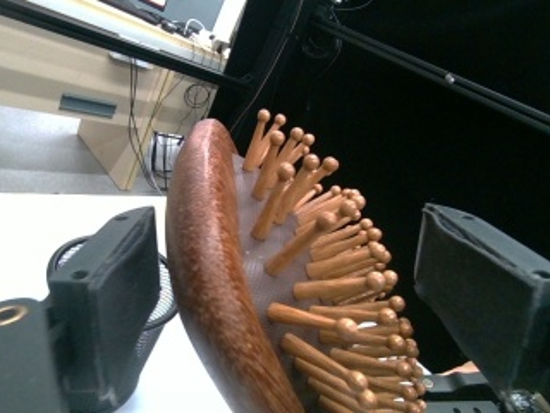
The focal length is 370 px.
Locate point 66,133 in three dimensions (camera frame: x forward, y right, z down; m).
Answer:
(1.921, -1.120, -0.392)

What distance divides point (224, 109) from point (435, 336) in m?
1.071

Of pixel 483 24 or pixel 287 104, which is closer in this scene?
pixel 483 24

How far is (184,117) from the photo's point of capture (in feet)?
5.574

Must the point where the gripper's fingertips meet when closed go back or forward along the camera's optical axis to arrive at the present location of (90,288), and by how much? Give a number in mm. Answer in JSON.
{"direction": "back", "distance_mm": 54}

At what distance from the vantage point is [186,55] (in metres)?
1.504

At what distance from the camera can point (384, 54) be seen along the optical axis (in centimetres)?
122.4

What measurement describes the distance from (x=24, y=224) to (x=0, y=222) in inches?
0.90

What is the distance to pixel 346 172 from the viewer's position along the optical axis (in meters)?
1.428

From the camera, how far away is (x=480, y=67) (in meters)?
1.106

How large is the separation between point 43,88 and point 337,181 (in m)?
1.114

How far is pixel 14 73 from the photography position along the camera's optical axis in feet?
3.813

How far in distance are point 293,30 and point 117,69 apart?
666mm

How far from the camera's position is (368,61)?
134.6 centimetres

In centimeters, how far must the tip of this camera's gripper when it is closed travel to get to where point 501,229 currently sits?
118.7

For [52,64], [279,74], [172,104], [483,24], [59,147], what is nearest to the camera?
[483,24]

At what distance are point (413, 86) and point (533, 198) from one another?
48.3cm

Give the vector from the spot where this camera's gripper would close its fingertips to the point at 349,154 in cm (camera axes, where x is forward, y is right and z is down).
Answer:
(130.1, 27.4, -20.3)

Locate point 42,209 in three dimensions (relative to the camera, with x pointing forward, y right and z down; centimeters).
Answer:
(42.8, -28.0, 0.3)

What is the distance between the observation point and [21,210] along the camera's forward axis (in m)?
0.407

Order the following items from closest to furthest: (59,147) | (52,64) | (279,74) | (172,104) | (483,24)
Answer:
(483,24) → (52,64) → (279,74) → (172,104) → (59,147)

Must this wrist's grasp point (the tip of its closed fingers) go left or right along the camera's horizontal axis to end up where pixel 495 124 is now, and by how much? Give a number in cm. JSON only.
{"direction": "right", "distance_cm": 61.9}

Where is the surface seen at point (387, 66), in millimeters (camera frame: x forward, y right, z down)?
(1297, 381, -478)

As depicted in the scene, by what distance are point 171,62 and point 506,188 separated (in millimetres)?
1055

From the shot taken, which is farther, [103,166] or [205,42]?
[103,166]

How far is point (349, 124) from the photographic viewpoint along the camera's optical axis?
4.626 ft
